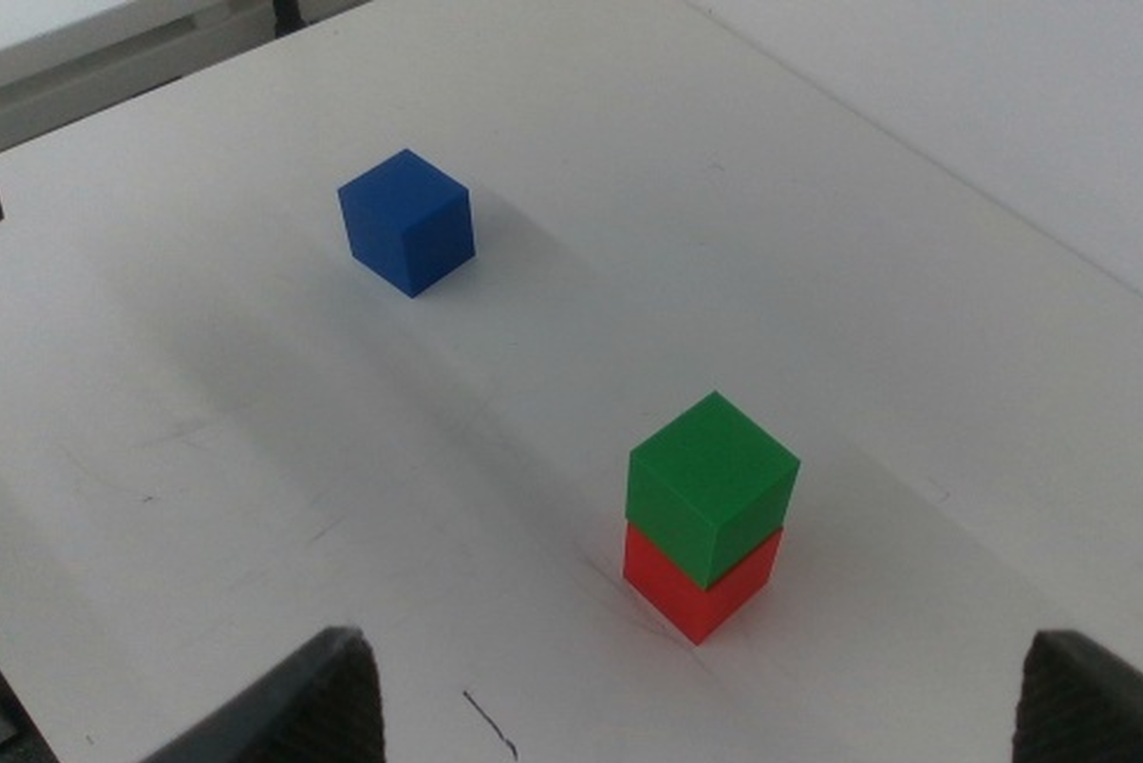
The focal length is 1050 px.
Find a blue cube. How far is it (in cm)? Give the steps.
Position in the image: (407, 220)
Edges: (374, 168), (445, 275)
Span in the image = sqrt((445 - 374)**2 + (275 - 168)**2) = 128 px
Physical span ~ 6.9 cm
Distance = focal length * physical span / span in the image = 1050 * 6.9 / 128 = 56.6 cm
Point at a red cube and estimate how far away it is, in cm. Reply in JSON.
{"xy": [703, 589], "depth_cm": 44.6}
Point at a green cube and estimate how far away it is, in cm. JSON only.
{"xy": [712, 481], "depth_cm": 41.3}
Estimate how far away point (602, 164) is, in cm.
66.8
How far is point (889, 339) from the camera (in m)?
0.60
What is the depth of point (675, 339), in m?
0.59
